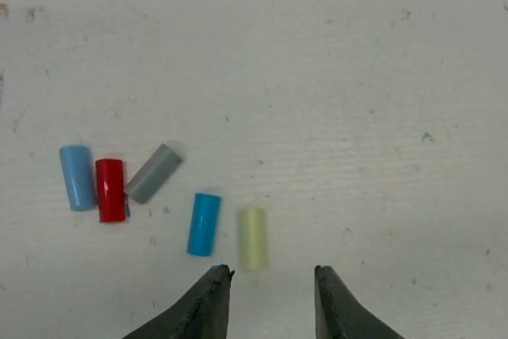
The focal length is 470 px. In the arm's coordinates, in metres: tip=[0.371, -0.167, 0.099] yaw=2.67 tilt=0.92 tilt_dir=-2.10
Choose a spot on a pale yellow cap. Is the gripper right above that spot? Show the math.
Pale yellow cap: pixel (253, 241)
Where the gripper would land: (271, 258)
Gap right in the picture ≈ -0.009 m
Gap up in the picture ≈ 0.009 m
Picture right, in the arm's axes = (cos(yaw), sin(yaw)) = (cos(2.67), sin(2.67)) = (-0.891, 0.454)
Picture up, in the arm's axes = (-sin(yaw), cos(yaw)) = (-0.454, -0.891)
Move = gap right × picture right + gap up × picture up = -0.009 × (-0.891, 0.454) + 0.009 × (-0.454, -0.891) = (0.004, -0.012) m
Target = tip + move = (0.371, -0.167) + (0.004, -0.012) = (0.375, -0.179) m
Length of the move = √(0.004² + (-0.012)²) = 0.013 m
Lined up (within 0.02 m)? 0.013 < 0.02, so yes
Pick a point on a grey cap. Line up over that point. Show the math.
Grey cap: pixel (165, 161)
Where the gripper would land: (271, 258)
Gap right in the picture ≈ -0.052 m
Gap up in the picture ≈ 0.047 m
Picture right, in the arm's axes = (cos(yaw), sin(yaw)) = (cos(2.67), sin(2.67)) = (-0.891, 0.454)
Picture up, in the arm's axes = (-sin(yaw), cos(yaw)) = (-0.454, -0.891)
Move = gap right × picture right + gap up × picture up = -0.052 × (-0.891, 0.454) + 0.047 × (-0.454, -0.891) = (0.025, -0.065) m
Target = tip + move = (0.371, -0.167) + (0.025, -0.065) = (0.396, -0.232) m
Length of the move = √(0.025² + (-0.065)²) = 0.070 m
Lined up already (within 0.02 m)? 0.070 ≥ 0.02, so no
